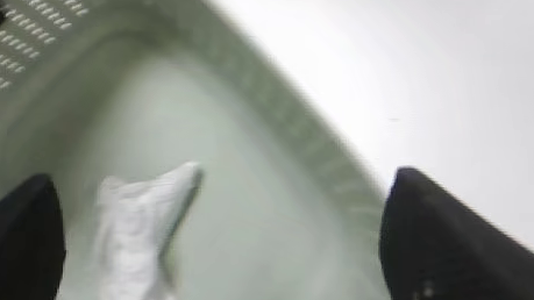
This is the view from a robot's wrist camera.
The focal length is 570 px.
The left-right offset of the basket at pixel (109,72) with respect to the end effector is 66 mm left.
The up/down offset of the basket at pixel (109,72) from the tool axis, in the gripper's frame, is 54 mm down.
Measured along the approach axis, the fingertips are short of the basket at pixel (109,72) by 219 mm.
